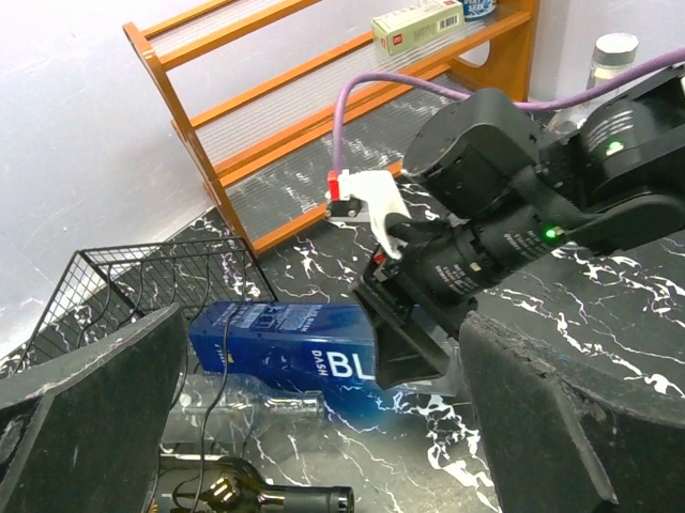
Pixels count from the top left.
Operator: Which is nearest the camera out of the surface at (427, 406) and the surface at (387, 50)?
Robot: the surface at (427, 406)
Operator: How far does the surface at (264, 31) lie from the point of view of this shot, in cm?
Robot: ~66.3 centimetres
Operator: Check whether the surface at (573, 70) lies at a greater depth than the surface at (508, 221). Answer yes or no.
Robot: yes
